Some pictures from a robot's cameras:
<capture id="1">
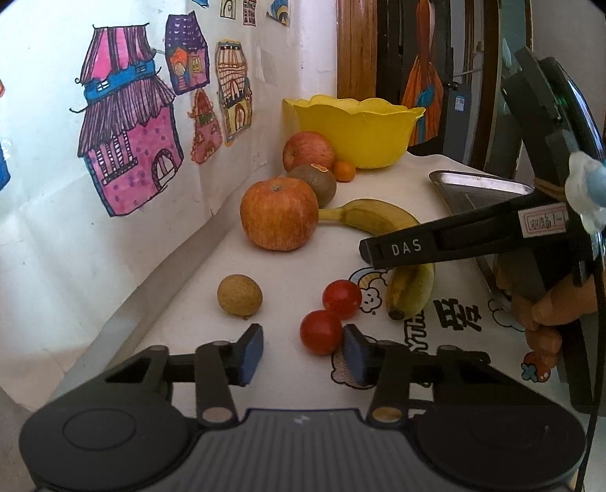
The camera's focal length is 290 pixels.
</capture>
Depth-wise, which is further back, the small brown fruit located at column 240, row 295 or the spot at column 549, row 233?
The small brown fruit located at column 240, row 295.

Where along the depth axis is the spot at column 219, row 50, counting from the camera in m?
0.206 m.

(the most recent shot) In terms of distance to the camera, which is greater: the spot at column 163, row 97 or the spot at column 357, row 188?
The spot at column 357, row 188.

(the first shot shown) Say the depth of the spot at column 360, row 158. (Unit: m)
0.393 m.

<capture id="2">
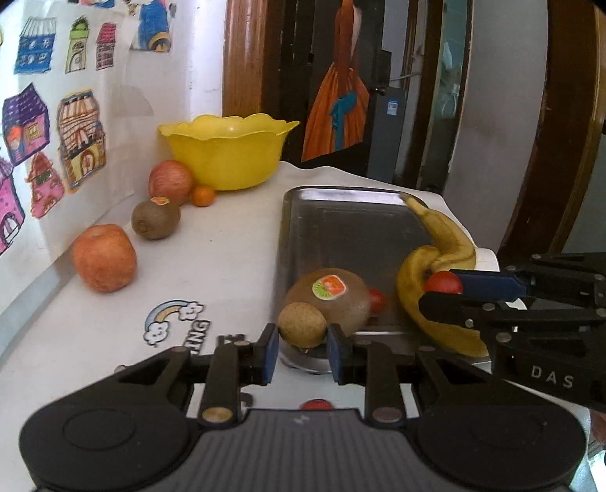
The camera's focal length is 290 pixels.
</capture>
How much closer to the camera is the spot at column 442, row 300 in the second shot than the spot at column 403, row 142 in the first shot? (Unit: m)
0.255 m.

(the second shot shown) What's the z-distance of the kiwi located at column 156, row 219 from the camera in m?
0.289 m.

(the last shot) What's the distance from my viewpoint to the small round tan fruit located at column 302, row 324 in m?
0.145 m.

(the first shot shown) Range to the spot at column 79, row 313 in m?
0.102 m.

